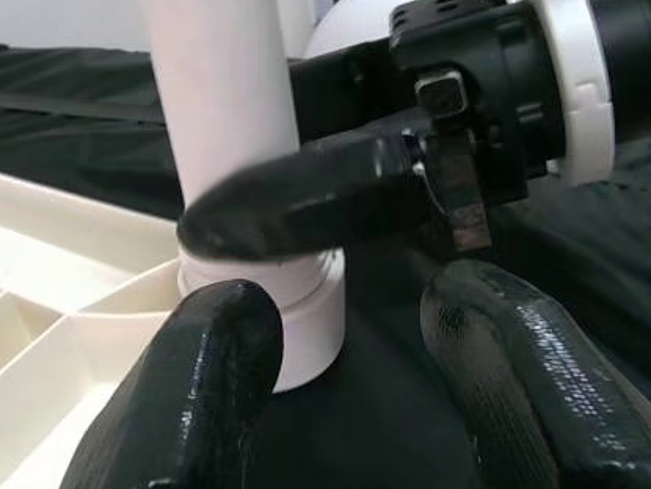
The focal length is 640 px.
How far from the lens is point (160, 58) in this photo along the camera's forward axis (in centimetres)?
15.8

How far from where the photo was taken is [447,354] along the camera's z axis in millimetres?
95

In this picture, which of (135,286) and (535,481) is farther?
(135,286)

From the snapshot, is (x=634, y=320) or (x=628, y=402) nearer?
(x=628, y=402)

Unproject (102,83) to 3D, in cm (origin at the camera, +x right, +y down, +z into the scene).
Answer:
(-17.0, -12.3, 47.4)

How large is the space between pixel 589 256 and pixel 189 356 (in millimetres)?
219

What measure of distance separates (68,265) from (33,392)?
9.5 centimetres

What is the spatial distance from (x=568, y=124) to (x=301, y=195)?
2.60 inches

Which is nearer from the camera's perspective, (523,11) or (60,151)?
(523,11)

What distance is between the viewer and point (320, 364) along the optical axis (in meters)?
0.216

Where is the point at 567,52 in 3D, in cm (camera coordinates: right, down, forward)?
(5.5, -4.4, 14.8)

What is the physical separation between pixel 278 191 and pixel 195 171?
2.8 cm

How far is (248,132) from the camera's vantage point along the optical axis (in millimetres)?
160

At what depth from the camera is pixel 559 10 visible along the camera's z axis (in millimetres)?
147

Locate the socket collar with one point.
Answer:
(297,317)

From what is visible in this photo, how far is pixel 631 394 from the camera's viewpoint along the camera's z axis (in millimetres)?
68

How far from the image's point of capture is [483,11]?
155mm

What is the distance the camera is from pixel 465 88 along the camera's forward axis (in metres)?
0.151
